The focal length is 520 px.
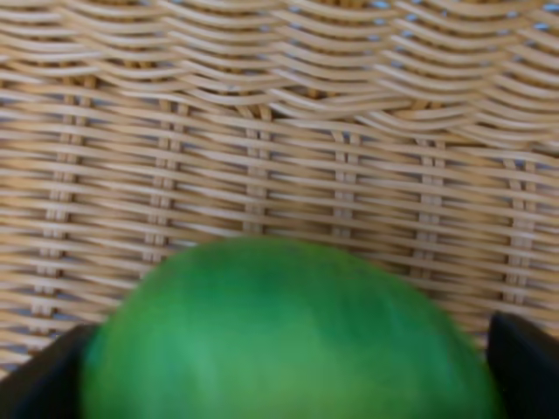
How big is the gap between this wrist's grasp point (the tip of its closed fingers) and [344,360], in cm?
3.5

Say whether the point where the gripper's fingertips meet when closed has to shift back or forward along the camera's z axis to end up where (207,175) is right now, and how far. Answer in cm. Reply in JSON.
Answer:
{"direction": "forward", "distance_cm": 3.1}

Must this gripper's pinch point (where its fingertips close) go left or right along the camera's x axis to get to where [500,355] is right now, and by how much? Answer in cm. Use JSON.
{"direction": "right", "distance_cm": 4.2}

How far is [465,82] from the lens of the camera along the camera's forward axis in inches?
5.75

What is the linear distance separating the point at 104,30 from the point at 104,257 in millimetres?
61

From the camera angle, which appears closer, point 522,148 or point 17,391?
point 17,391

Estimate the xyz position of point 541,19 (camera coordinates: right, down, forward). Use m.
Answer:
(0.068, -0.051, 0.138)

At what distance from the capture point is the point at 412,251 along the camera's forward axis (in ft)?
0.505

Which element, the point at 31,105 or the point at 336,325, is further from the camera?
the point at 31,105

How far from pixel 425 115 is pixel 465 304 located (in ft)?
0.184

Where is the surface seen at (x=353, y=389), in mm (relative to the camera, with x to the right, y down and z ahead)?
(12, 28, 84)

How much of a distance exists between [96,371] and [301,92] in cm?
9.0

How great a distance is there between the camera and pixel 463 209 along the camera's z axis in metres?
0.153

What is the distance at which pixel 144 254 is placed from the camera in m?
0.151

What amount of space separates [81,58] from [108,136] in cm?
2.2

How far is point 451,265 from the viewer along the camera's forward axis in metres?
0.155

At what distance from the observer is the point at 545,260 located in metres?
0.156

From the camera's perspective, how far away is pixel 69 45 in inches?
5.58

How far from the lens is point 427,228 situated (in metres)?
0.153

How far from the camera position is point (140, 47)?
142mm

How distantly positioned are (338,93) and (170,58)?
0.154 feet

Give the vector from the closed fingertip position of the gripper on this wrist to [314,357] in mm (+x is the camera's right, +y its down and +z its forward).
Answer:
(1, -7, -34)

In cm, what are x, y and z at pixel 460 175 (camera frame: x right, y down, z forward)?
(5.2, -1.1, 15.3)

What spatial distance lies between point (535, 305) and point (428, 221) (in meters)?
0.040
